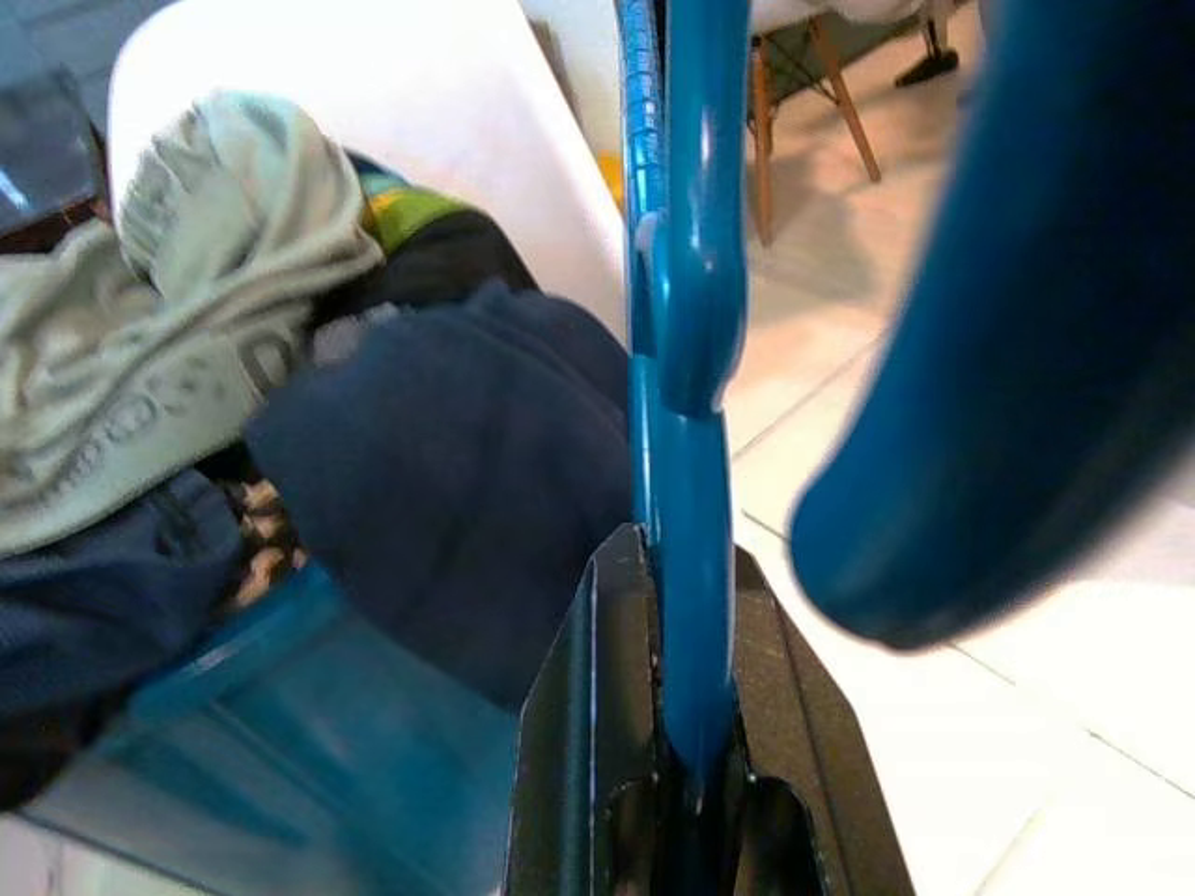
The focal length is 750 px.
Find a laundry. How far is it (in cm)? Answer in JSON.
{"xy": [454, 493], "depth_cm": 21.6}
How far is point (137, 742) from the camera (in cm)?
19.5
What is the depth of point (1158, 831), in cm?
63.4
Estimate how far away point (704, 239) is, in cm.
6.2
